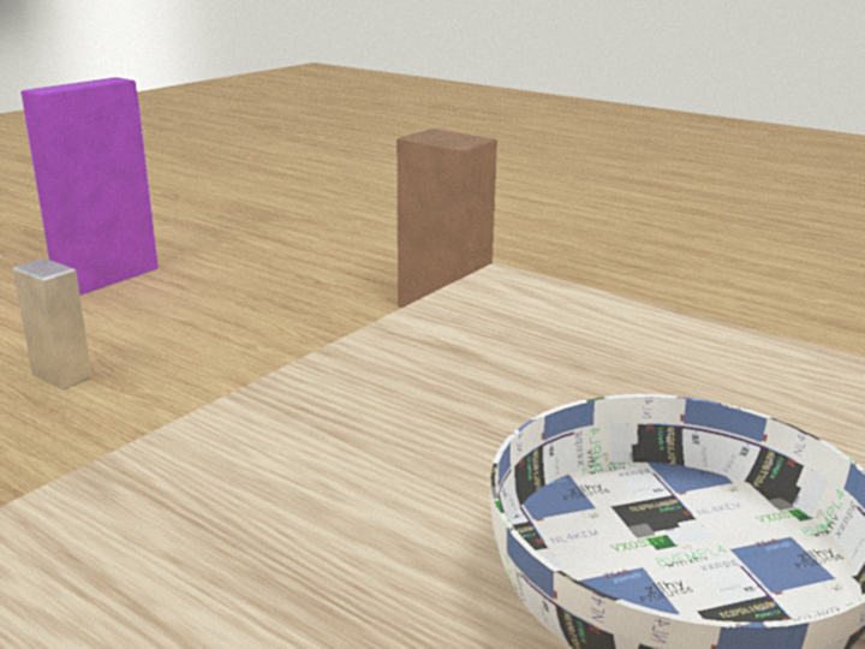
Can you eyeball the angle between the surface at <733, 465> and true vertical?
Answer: ~19°
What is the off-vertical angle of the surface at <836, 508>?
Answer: ~14°
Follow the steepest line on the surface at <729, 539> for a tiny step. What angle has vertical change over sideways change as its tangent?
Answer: ~0°
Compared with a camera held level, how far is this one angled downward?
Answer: ~24°
